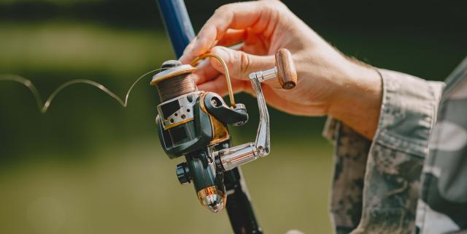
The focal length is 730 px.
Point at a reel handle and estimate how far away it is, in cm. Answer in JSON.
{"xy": [285, 69], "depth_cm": 56.0}
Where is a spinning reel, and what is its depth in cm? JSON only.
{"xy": [210, 129], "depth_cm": 56.3}
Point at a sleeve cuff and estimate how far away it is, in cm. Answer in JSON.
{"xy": [407, 112], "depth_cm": 77.6}
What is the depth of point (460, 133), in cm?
59.4
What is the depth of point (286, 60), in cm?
56.3
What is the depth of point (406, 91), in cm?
78.7
